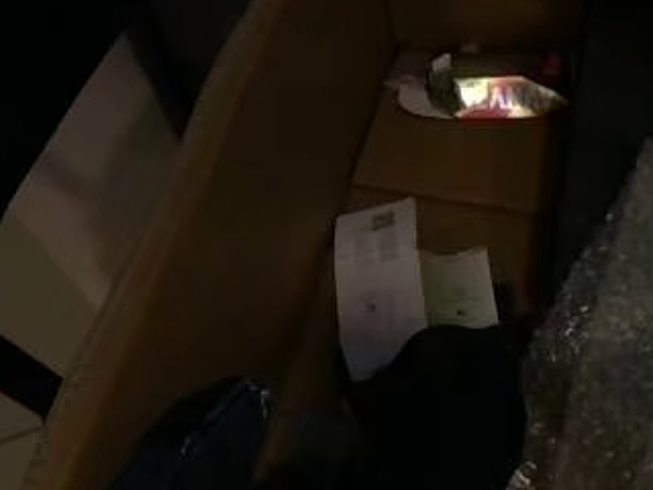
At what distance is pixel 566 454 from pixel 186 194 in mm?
178

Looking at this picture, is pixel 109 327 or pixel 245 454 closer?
pixel 245 454

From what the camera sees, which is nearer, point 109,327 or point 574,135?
point 109,327

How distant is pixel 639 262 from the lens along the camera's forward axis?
355 millimetres

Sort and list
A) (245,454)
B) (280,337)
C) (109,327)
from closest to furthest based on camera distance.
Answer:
1. (245,454)
2. (109,327)
3. (280,337)

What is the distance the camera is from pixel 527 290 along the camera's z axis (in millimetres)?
445

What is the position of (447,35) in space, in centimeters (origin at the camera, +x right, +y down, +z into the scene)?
(8.1, -13.9, 55.3)

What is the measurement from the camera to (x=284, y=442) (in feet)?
1.29

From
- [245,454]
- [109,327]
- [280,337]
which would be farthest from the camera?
[280,337]

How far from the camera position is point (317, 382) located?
0.42 metres

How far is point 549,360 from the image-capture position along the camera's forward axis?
0.35 m

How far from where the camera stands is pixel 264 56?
1.158 ft

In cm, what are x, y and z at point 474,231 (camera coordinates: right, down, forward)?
(8.5, -0.8, 46.9)

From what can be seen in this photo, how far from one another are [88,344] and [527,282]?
25.9 centimetres

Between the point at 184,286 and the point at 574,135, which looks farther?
the point at 574,135

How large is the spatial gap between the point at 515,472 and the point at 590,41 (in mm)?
256

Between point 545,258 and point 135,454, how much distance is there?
0.38 m

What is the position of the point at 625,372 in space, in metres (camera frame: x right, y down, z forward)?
(0.125, 0.054, 0.332)

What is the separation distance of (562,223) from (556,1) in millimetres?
180

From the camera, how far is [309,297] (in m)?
0.45

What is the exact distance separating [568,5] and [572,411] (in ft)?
0.95

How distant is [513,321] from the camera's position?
43.8 centimetres

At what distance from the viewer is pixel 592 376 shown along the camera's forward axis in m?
0.34
